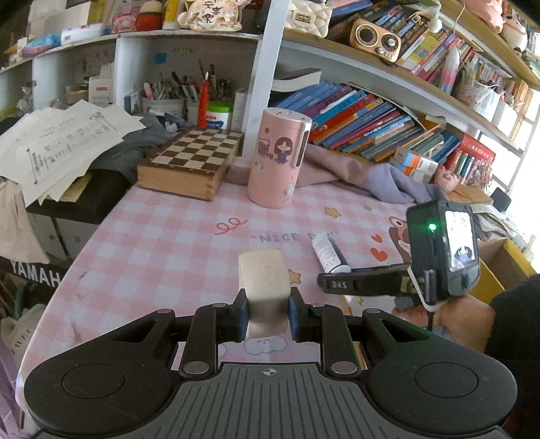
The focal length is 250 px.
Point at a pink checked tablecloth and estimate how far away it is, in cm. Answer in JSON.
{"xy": [151, 250], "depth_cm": 31.6}
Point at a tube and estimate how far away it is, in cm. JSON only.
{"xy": [327, 253], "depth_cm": 33.7}
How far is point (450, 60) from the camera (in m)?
0.449
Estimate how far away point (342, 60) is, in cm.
54.1
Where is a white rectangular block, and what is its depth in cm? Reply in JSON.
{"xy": [265, 283], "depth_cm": 13.2}
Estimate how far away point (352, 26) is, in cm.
41.7
